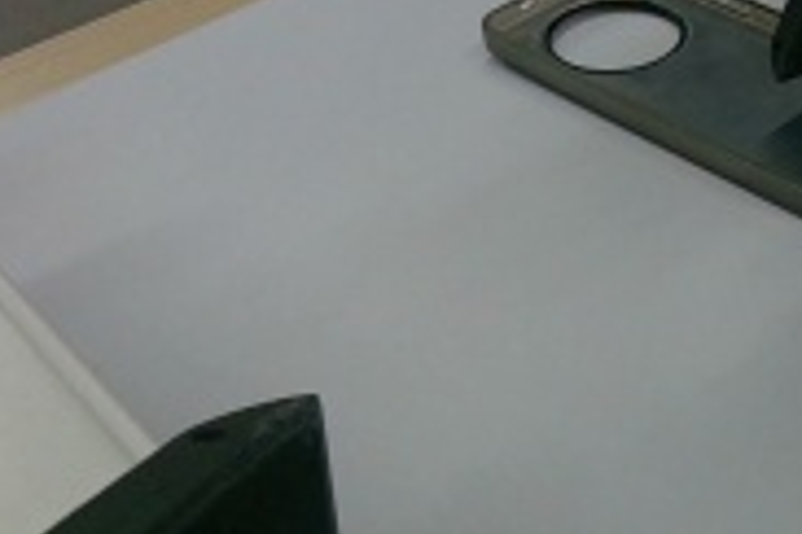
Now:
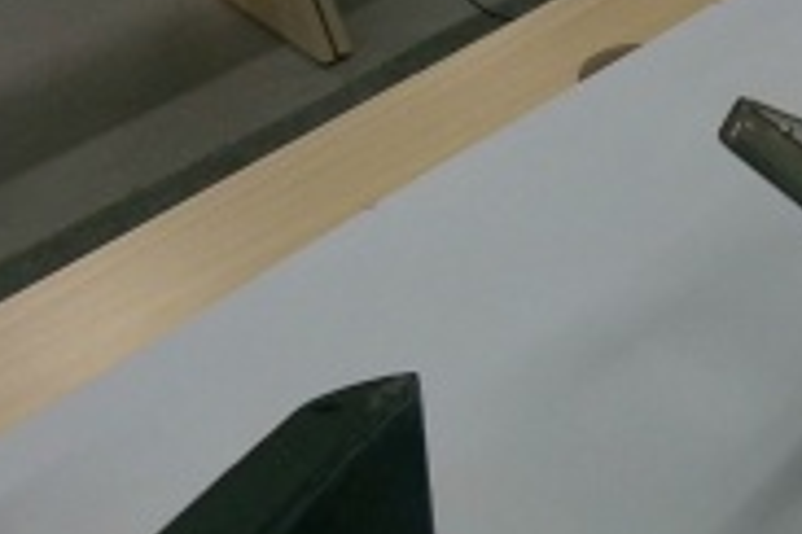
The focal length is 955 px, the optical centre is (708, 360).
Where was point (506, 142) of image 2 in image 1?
out of view
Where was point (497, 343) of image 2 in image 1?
[401, 63]
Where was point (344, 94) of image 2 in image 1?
hidden
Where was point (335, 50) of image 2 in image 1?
hidden
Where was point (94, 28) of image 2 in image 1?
[64, 19]
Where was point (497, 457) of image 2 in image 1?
[393, 134]
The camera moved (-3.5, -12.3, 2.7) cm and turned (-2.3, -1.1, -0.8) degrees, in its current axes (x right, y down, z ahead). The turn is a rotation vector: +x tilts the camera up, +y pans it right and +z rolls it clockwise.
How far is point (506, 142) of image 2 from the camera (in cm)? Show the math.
Match in image 1: out of view, so can't triangulate
Depth by eye: about 40.7 cm
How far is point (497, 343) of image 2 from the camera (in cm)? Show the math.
Match in image 1: (401, 63)
Lens distortion: small
Corrected for the turn = (401, 63) rotated by (2.3, 1.1, 0.8) degrees = (422, 18)
Disparity in y = 18 - 343 = -325 px
Pixels from centre = 18 - 360 = -342 px
Depth = (focal length * move down - pixels from centre * move ahead) / disparity = (955 * (-12.3) - (-342) * 2.7) / (-325) = (-11746.5 - (-923.4)) / (-325) = -10823.1 / (-325) = 33.3 cm
